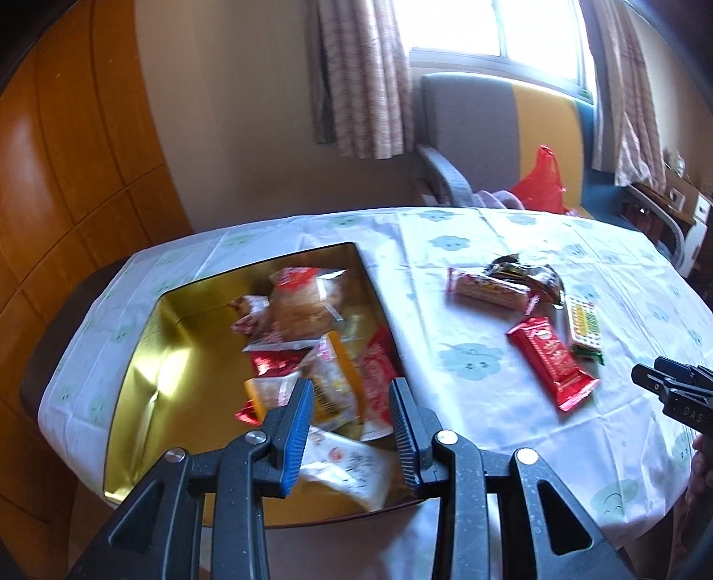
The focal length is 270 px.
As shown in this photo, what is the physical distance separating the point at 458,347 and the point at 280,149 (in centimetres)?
137.7

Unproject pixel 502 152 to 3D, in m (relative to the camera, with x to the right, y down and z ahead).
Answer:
(0.629, -0.654, 0.864)

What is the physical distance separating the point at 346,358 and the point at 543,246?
15.43 inches

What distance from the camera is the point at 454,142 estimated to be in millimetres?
880

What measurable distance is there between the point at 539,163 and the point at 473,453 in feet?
2.959

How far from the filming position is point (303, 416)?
0.314 feet

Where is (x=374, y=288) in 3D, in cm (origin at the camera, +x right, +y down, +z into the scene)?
(2.2, -2.0, 24.8)

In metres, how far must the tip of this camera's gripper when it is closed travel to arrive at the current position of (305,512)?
0.128

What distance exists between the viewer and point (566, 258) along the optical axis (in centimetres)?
34.5

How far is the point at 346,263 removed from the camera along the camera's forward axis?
32.2cm

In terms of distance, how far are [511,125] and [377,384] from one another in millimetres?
1190

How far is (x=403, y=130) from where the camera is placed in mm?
973

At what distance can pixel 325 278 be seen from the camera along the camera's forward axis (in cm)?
27.7

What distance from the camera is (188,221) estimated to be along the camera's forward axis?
1.531 m

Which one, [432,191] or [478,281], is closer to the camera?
[478,281]

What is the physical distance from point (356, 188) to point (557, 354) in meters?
1.330

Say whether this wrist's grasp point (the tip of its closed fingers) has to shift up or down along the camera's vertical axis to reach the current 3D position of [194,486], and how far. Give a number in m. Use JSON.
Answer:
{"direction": "down", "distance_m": 0.018}

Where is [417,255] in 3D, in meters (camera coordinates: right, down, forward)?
(0.096, -0.079, 0.379)

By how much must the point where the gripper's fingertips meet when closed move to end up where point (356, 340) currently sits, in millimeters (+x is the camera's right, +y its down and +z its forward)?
(6, -5, 146)

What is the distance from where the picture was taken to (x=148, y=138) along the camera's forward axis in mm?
1017

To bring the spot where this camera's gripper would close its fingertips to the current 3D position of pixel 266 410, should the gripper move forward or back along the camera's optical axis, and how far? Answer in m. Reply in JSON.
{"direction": "forward", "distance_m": 0.062}

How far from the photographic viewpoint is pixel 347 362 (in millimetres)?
223

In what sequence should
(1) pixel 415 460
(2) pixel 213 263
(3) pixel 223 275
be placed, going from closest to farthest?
(1) pixel 415 460, (3) pixel 223 275, (2) pixel 213 263

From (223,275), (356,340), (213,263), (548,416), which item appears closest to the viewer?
(548,416)

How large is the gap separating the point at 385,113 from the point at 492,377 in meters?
1.014

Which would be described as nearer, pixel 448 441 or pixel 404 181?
pixel 448 441

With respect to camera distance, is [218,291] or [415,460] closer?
[415,460]
